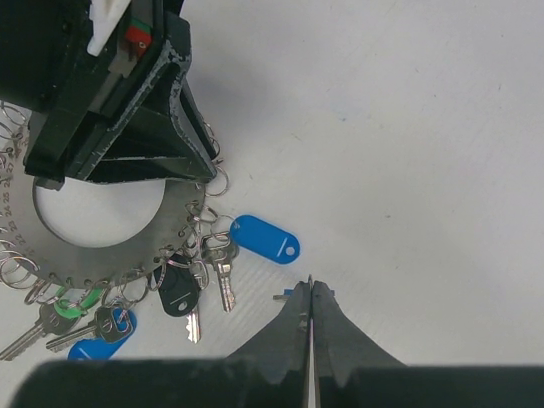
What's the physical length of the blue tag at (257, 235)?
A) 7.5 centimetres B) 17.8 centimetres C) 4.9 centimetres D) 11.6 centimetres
C
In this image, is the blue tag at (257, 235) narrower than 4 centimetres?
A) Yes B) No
A
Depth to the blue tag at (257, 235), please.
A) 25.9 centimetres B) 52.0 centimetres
A
